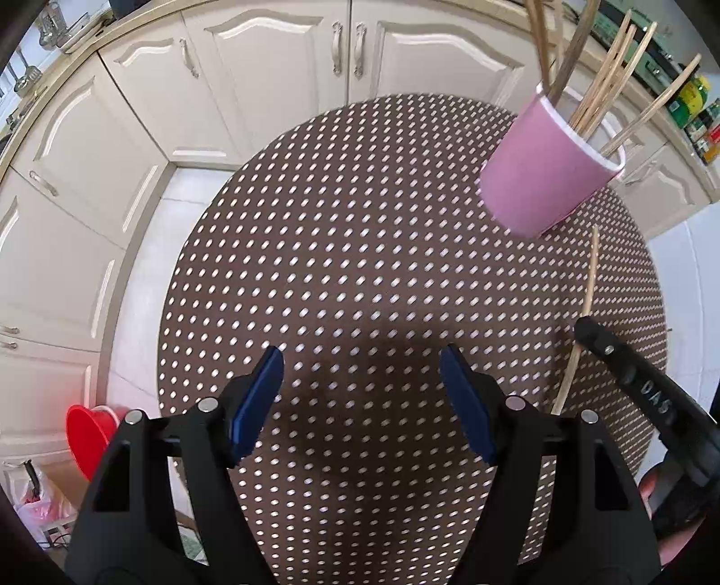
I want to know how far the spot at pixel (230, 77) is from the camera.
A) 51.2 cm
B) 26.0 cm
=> A
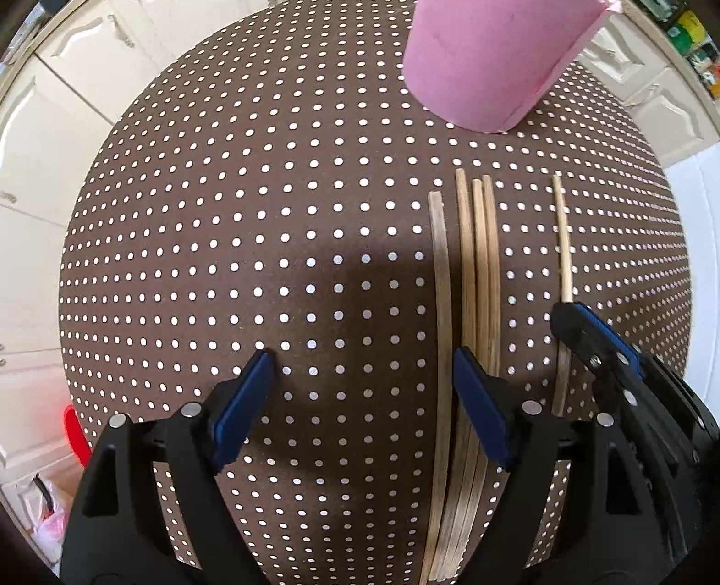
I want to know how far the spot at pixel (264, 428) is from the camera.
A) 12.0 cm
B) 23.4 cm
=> A
